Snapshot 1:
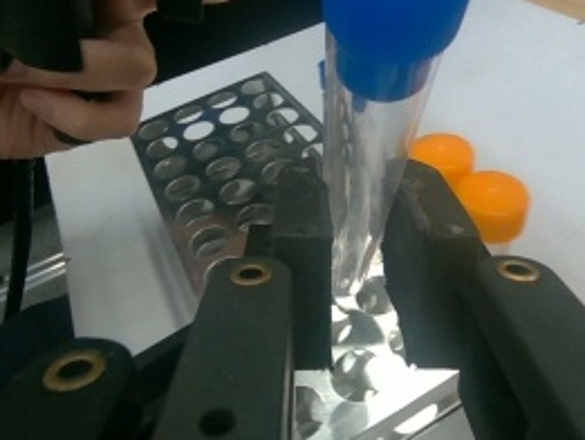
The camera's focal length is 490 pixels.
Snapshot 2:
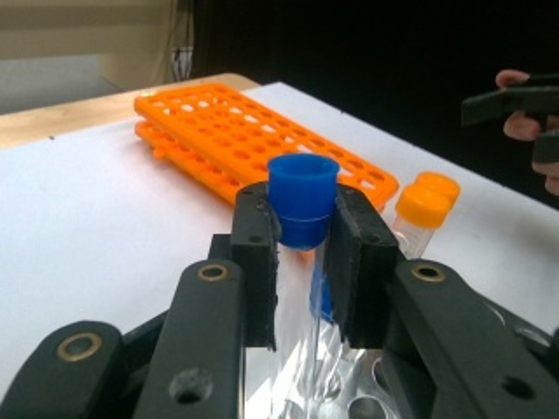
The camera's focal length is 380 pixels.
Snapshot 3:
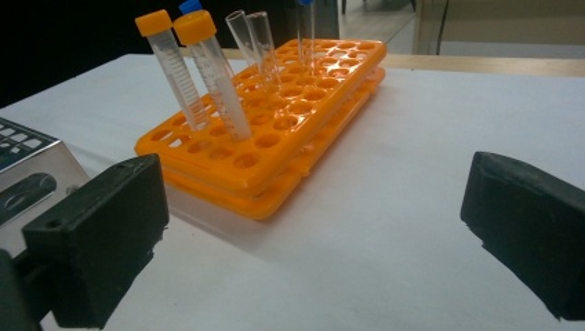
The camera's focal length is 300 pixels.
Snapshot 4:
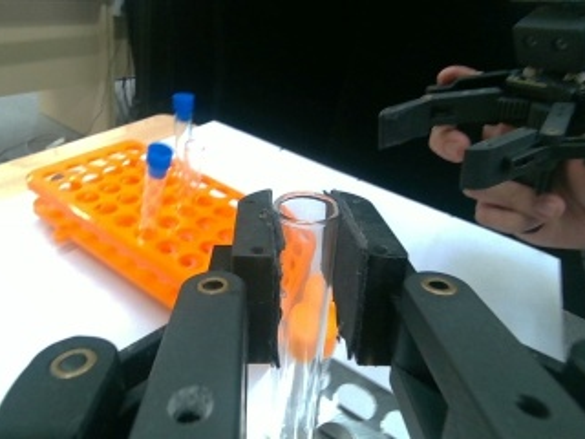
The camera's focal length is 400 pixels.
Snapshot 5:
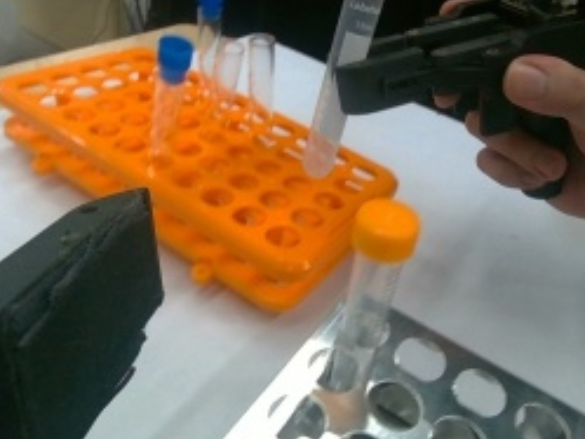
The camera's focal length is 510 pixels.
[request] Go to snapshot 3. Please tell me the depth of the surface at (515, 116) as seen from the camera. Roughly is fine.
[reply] About 261 mm.
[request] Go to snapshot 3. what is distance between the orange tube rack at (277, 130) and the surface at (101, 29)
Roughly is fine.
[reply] About 865 mm.
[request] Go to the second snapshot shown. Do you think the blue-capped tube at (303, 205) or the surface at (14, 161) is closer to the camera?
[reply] The blue-capped tube at (303, 205).
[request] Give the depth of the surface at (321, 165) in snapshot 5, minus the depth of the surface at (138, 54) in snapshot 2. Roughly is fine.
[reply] -1553 mm.
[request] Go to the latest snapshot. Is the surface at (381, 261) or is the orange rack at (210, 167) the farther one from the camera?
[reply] The orange rack at (210, 167).
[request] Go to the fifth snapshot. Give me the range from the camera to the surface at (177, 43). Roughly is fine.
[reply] About 244 mm.
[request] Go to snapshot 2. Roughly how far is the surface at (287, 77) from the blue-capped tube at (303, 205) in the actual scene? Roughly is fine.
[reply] About 1357 mm.
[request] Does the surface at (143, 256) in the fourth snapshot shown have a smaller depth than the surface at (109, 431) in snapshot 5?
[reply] No.
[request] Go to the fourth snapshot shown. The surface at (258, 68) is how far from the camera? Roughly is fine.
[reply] About 1250 mm.
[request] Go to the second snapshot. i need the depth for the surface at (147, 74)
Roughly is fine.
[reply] About 1839 mm.
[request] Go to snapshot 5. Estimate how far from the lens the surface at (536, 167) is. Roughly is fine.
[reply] About 256 mm.
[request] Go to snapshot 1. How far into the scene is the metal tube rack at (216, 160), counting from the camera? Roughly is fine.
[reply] About 269 mm.
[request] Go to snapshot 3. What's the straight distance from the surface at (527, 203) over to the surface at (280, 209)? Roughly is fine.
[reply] About 169 mm.
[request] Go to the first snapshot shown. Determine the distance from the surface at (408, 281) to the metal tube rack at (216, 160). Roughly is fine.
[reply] About 198 mm.
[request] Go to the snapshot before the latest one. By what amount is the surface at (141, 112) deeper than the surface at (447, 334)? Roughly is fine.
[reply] About 1385 mm.
